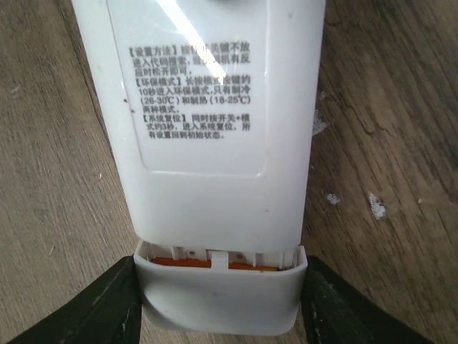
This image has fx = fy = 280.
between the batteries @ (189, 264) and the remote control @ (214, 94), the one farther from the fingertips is the remote control.
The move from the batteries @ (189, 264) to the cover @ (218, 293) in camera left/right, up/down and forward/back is 9 mm to the right, 8 mm down and 2 mm back.
